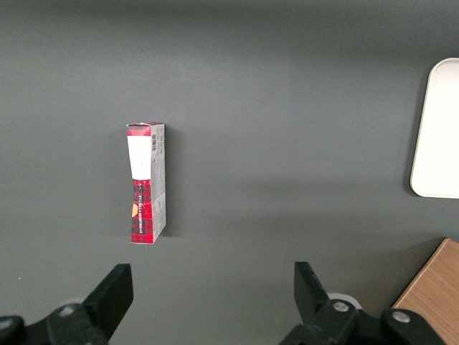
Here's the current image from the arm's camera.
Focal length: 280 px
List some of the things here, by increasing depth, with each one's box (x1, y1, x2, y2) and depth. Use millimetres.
- red and white box: [127, 122, 166, 244], 423 mm
- brown wooden board: [393, 239, 459, 344], 531 mm
- white rectangular tray: [411, 58, 459, 198], 535 mm

